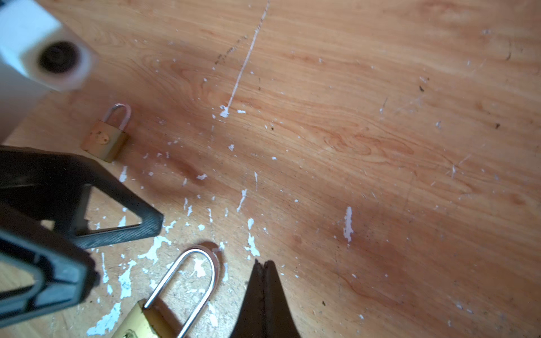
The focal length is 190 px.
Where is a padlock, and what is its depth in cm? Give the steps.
Location: (106, 139)
Opposite edges: (96, 121), (125, 140)
Span in pixels = sqrt((125 - 96)^2 + (140 - 121)^2) = 35 px
Physical span: about 4.3 cm
Depth = focal length * physical span / span in pixels = 190 * 4.3 / 35 = 23.3 cm
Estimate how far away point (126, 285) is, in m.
0.191
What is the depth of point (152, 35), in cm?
29.4
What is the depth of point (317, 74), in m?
0.223
